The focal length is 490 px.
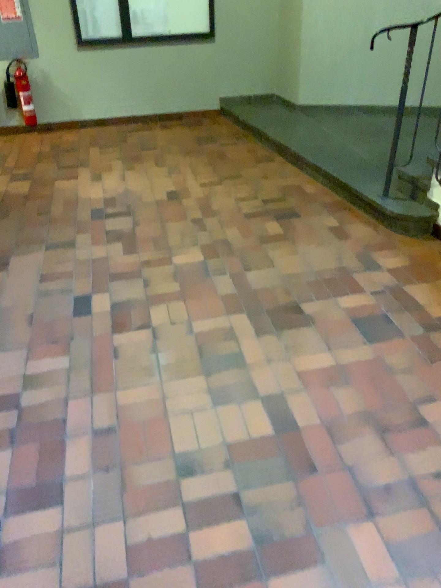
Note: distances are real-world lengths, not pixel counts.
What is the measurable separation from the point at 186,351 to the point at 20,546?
41.3 inches

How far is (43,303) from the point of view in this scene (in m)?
2.69

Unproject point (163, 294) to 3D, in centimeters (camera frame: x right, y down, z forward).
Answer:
(-32, 4, 274)

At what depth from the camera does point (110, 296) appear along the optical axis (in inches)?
107

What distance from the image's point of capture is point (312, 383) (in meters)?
2.13

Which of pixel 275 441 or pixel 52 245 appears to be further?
pixel 52 245

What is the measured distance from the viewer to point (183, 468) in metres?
1.78

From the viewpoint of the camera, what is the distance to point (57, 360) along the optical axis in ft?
7.52

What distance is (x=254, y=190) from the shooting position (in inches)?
153

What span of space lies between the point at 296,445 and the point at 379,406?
406mm

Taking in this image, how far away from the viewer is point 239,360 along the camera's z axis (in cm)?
227

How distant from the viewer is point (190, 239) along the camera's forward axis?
10.7 feet

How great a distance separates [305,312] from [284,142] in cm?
249

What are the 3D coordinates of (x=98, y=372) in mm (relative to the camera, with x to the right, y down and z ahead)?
(-550, 385, 2225)

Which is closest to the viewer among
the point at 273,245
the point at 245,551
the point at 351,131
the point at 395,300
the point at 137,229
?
the point at 245,551

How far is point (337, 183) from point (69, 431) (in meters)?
2.82

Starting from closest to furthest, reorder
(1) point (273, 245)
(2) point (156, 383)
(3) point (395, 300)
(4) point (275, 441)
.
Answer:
(4) point (275, 441) < (2) point (156, 383) < (3) point (395, 300) < (1) point (273, 245)

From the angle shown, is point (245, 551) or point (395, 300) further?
point (395, 300)

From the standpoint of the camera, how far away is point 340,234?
3.26 metres

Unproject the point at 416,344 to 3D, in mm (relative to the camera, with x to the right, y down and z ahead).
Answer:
(930, 270, 2314)

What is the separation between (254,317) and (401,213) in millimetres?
1480

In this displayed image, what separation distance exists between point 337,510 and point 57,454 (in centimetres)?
104

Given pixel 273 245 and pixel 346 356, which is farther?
pixel 273 245
